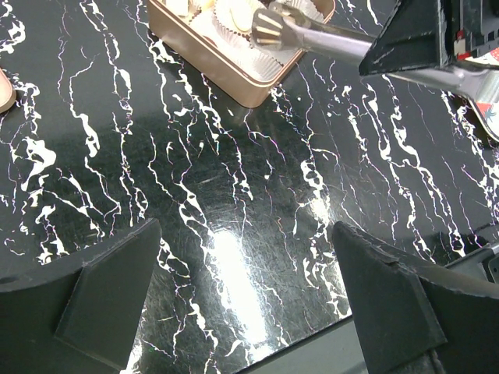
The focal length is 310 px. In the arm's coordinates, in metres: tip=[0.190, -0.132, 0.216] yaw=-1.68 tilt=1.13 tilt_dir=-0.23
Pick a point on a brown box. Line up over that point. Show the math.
Brown box: at (248, 91)
Spot straight below the gripper: (201, 249)
Gap right in the picture ≈ 0.042 m
Gap up in the picture ≈ 0.186 m
Picture right, in the arm's axes = (cos(yaw), sin(yaw)) = (cos(-1.68), sin(-1.68)) = (-0.109, -0.994)
Picture up, in the arm's axes = (-sin(yaw), cos(yaw)) = (0.994, -0.109)
Move = gap right × picture right + gap up × picture up = 0.042 × (-0.109, -0.994) + 0.186 × (0.994, -0.109) = (0.180, -0.062) m
Goal = tip + move = (0.190, -0.132) + (0.180, -0.062) = (0.370, -0.194) m
Distance to move = √(0.180² + (-0.062)²) = 0.190 m
Lined up before moving (within 0.02 m)? 0.190 ≥ 0.02, so no
